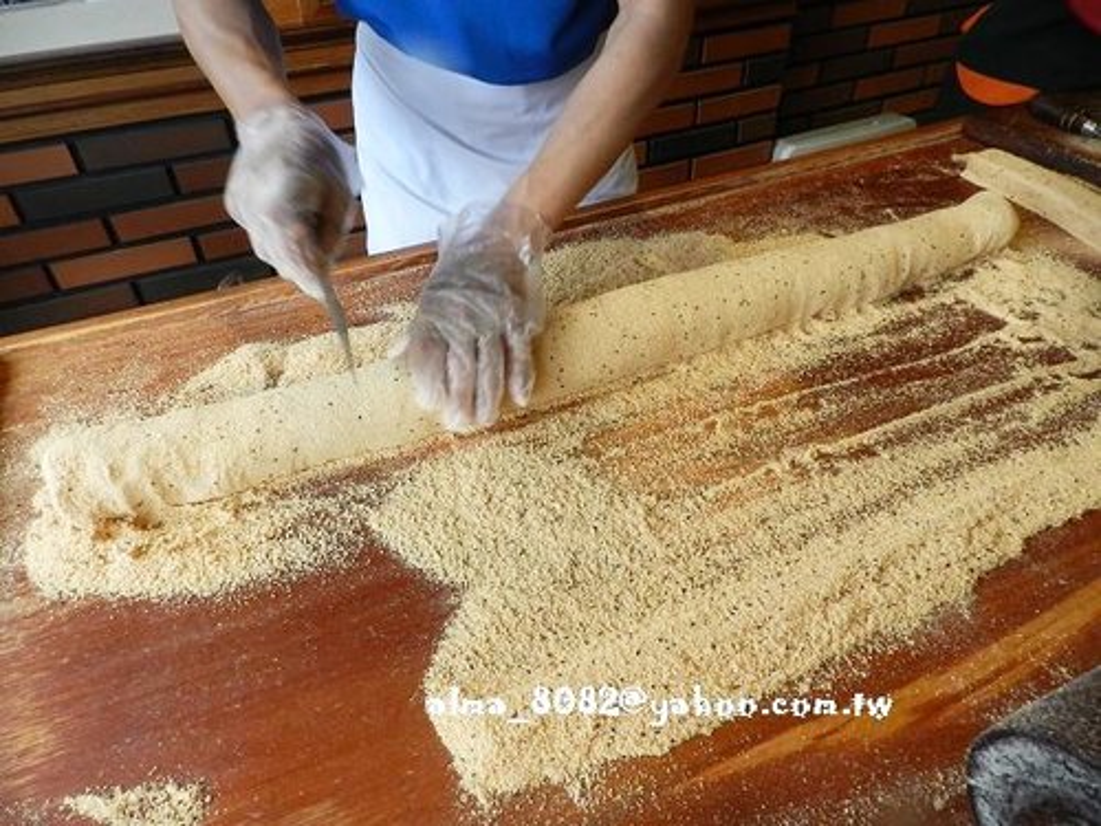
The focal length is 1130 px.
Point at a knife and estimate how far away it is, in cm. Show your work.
Position in the image: (338, 322)
Opposite edges: (324, 278), (353, 375)
Size in the image = sqrt((353 - 324)^2 + (375 - 278)^2) = 101 px
Actual size ≈ 7.9 cm
Distance = focal length * actual size / size in the image = 1130 * 7.9 / 101 = 88.4 cm
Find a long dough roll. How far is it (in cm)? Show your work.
Position in the image: (560, 364)
Opposite edges: (51, 496), (1016, 219)
Size in the image = sqrt((1016 - 51)^2 + (496 - 219)^2) = 1004 px
Actual size ≈ 83.4 cm
Distance = focal length * actual size / size in the image = 1130 * 83.4 / 1004 = 93.9 cm
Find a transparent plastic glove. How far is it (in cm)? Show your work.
Position in the image: (478, 316)
Opposite edges: (452, 428), (505, 205)
Size in the image = sqrt((505 - 452)^2 + (428 - 205)^2) = 229 px
Actual size ≈ 18.3 cm
Distance = focal length * actual size / size in the image = 1130 * 18.3 / 229 = 90.3 cm
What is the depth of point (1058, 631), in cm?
78.9
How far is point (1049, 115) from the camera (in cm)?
126.9
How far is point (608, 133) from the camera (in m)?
0.975
